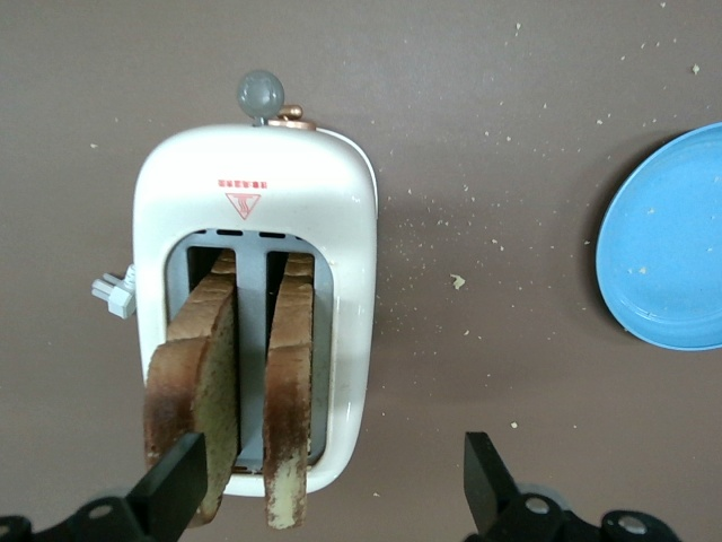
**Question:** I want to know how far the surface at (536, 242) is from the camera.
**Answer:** Close to 15.3 inches.

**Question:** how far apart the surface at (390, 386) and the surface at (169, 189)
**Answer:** Roughly 11.5 inches in a straight line.

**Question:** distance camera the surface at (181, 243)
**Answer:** Maybe 8.8 inches.

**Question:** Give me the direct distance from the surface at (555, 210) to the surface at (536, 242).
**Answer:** Estimated: 1.2 inches.

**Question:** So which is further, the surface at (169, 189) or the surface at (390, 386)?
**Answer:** The surface at (390, 386) sits farther back.

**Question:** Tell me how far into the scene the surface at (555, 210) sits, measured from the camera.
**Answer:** 15.0 inches or so.

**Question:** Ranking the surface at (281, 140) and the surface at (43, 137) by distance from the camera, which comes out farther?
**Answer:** The surface at (43, 137), it's more distant.

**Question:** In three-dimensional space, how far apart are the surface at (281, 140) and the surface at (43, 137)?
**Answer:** That's roughly 10.6 inches.

